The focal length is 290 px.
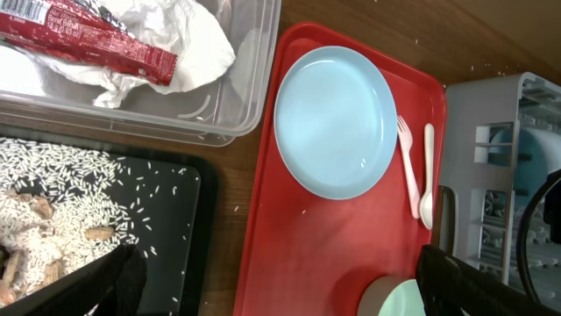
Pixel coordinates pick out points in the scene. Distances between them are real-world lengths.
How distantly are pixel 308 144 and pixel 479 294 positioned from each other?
28.7 centimetres

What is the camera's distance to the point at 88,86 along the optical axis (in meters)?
0.246

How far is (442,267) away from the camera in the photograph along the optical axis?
8.0cm

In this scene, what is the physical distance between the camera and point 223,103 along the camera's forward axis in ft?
0.970

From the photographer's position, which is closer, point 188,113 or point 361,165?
point 188,113

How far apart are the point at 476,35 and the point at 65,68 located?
60.9 cm

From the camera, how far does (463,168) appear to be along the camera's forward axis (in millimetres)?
429

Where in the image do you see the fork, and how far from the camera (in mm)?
(408, 167), 415 mm

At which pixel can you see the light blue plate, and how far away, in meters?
(337, 121), 0.366 meters

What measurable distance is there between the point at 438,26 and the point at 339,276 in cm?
41.9

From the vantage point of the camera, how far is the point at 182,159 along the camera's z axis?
0.283 meters

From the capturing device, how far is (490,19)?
1.708ft

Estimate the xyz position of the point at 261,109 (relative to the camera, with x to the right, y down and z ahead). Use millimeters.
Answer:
(-14, -37, 210)

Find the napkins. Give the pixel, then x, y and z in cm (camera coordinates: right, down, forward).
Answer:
(188, 39), at (-8.7, -11.2, 26.6)

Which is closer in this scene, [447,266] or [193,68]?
[447,266]

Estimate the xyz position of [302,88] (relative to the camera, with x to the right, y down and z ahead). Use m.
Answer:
(0.026, -0.085, 0.342)

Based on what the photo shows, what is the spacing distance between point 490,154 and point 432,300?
1.347ft

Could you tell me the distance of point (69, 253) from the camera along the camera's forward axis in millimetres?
239

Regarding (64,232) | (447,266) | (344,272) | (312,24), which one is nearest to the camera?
(447,266)

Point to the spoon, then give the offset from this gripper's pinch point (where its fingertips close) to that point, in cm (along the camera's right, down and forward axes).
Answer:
[427,176], offset (22.1, -0.7, 33.1)

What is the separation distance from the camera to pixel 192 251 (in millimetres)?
288
